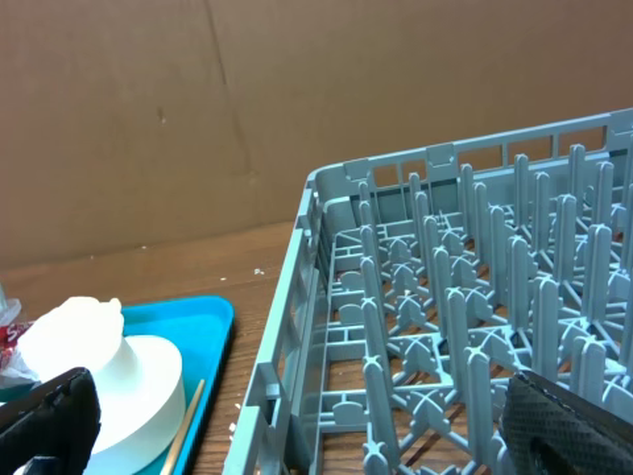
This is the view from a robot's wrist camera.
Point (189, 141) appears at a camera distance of five hundred ninety-eight millimetres.
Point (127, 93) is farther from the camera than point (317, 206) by one hundred four millimetres.
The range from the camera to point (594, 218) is four hundred twenty-five millimetres.
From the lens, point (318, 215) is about four hundred sixty-seven millimetres away.
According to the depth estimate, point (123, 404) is two hundred ninety-five millimetres from the camera.
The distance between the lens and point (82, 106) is five hundred eighty-three millimetres.
